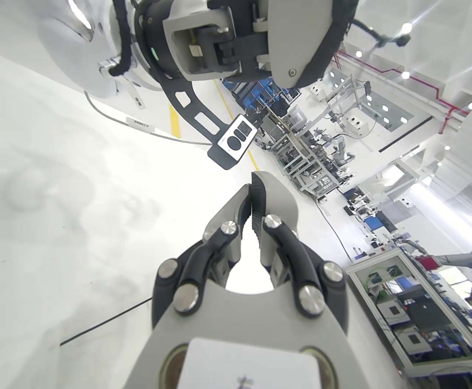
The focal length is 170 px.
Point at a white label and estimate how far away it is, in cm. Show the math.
Position in the image: (214, 364)
Edge pixels: (184, 363), (317, 363)
Size in pixels = 317 - 184 = 133 px
Physical size: about 3.5 cm
Distance = focal length * physical size / size in pixels = 170 * 3.5 / 133 = 4.5 cm
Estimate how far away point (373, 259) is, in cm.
248.4
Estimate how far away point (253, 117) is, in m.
3.835
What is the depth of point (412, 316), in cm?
223.2
